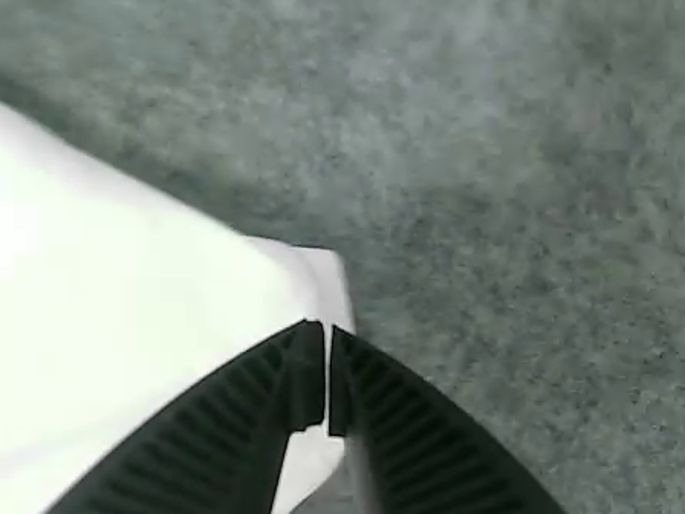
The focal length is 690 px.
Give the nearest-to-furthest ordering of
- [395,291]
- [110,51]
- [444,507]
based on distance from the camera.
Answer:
[444,507]
[110,51]
[395,291]

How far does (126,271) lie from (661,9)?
146 millimetres

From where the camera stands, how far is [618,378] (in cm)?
19.1

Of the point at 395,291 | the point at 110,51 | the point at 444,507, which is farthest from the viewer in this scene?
the point at 395,291

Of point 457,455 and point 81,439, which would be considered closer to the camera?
point 457,455

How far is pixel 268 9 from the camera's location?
0.501ft

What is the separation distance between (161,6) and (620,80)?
0.11m

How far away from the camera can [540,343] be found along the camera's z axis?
0.601 ft

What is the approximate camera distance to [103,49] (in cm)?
14.8

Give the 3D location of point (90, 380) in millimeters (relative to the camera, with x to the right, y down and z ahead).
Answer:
(-54, 26, 153)

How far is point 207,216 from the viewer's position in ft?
0.52

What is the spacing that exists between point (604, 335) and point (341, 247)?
0.08m

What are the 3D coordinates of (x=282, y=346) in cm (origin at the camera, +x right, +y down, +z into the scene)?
(-1.1, 1.6, 12.7)

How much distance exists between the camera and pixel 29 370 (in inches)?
6.04

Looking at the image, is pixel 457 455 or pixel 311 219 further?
pixel 311 219

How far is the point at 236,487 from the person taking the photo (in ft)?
0.30

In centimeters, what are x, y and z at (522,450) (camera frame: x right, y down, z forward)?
(4.9, 5.3, 18.9)

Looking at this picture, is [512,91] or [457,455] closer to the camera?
[457,455]

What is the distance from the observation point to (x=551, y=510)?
0.09 meters

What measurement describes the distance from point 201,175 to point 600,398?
123mm

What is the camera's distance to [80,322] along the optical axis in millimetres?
152

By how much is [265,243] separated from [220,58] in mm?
42

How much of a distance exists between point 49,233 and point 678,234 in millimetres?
158
